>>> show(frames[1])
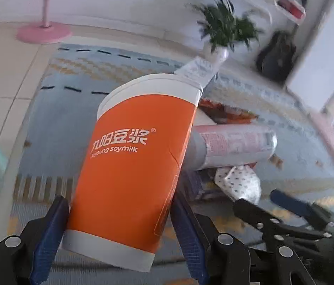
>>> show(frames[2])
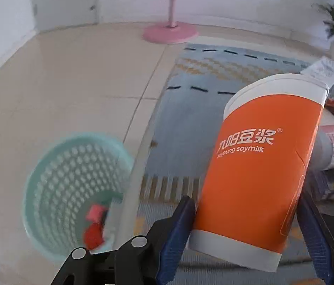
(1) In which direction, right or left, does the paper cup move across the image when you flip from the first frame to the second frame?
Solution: Right
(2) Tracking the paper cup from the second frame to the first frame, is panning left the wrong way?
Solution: No
